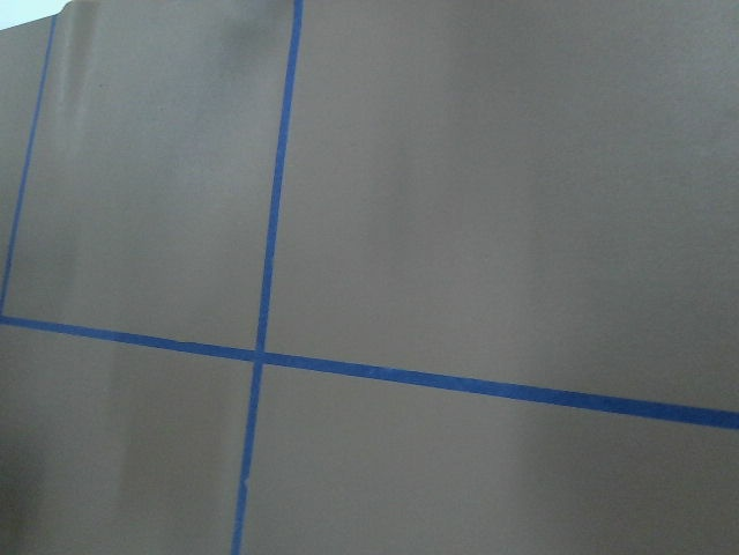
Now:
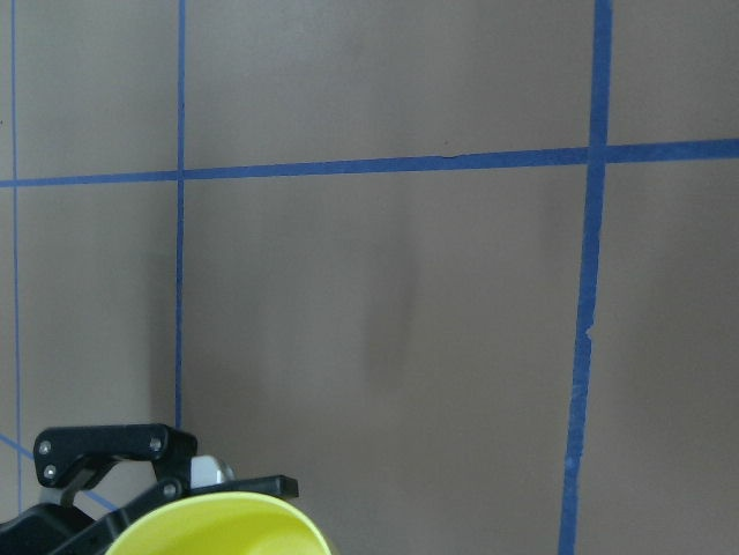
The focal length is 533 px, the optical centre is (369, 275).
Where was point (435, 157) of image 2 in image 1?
[170, 341]
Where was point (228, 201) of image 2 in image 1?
[28, 348]
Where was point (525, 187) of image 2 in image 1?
[218, 372]
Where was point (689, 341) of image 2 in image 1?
[294, 493]
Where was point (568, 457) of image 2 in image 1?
out of view
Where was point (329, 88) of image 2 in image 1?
[111, 276]
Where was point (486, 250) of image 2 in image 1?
[192, 414]
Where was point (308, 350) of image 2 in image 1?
[67, 482]
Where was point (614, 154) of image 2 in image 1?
[266, 358]
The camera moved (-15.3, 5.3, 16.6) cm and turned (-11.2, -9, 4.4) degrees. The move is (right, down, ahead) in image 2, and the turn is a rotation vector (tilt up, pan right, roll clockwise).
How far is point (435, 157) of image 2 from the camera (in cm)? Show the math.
In image 1: (170, 341)
Lens distortion: small
Corrected for the turn = (170, 341) rotated by (11.2, 9, -4.4) degrees = (263, 247)
Parallax in x = 263 - 435 = -172 px
Pixels from centre = 263 - 369 = -106 px
Depth = (focal length * move right - pixels from centre * move ahead) / parallax = (533 * (-15.3) - (-106) * 16.6) / (-172) = (-8154.9 - (-1759.6)) / (-172) = -6395.3 / (-172) = 37.2 cm
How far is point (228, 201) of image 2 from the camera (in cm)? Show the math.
In image 1: (28, 348)
Lens distortion: small
Corrected for the turn = (28, 348) rotated by (11.2, 9, -4.4) degrees = (141, 262)
Parallax in x = 141 - 228 = -87 px
Pixels from centre = 141 - 369 = -228 px
Depth = (focal length * move right - pixels from centre * move ahead) / parallax = (533 * (-15.3) - (-228) * 16.6) / (-87) = (-8154.9 - (-3784.8)) / (-87) = -4370.1 / (-87) = 50.2 cm
